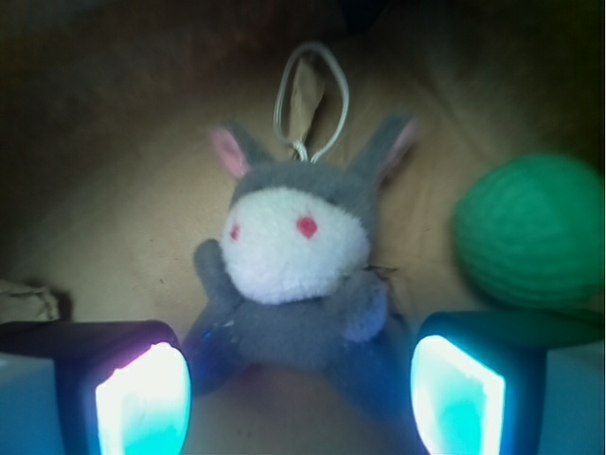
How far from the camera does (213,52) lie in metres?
0.102

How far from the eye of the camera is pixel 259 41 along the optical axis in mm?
103

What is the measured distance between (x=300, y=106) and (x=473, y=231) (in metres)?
0.064

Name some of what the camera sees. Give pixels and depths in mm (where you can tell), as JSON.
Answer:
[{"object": "green ball", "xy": [530, 232]}, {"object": "bunny", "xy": [298, 275], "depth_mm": 65}]

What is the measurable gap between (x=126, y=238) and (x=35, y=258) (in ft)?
0.116

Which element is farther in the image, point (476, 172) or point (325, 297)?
point (476, 172)

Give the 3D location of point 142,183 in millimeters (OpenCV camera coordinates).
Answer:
(-50, -17, 107)

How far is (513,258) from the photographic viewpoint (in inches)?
2.62

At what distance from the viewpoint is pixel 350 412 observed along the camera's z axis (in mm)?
88

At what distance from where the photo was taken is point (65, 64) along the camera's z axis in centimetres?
8.7

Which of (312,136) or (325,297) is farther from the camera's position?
(312,136)

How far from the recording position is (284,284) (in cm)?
6.5

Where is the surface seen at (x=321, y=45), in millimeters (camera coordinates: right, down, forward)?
(12, -64, 105)

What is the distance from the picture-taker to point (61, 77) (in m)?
0.089

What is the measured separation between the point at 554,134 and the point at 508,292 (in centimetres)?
5.4

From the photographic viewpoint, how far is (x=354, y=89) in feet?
0.341

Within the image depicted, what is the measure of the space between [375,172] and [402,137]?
15 mm
